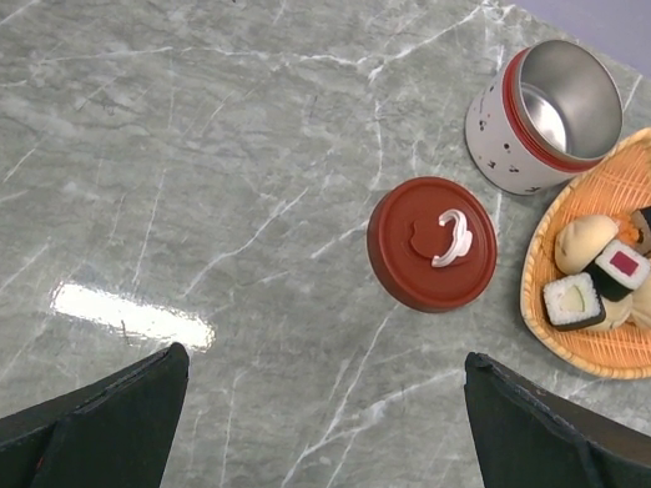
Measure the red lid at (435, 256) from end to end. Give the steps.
Actual size ~ 11.2 cm
Edge pixels: (410, 180), (453, 308)
Size in the image = sqrt((453 - 410)**2 + (308 - 180)**2) = 135 px
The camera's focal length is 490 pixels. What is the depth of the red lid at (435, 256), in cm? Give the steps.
Distance from the camera = focal length * actual size / size in the image = 490 * 11.2 / 135 = 40.7 cm
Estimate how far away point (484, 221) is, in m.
0.426
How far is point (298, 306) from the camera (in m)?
0.378
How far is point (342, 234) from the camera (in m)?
0.400
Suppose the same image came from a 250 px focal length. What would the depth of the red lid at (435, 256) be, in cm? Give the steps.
Distance from the camera = focal length * actual size / size in the image = 250 * 11.2 / 135 = 20.7 cm
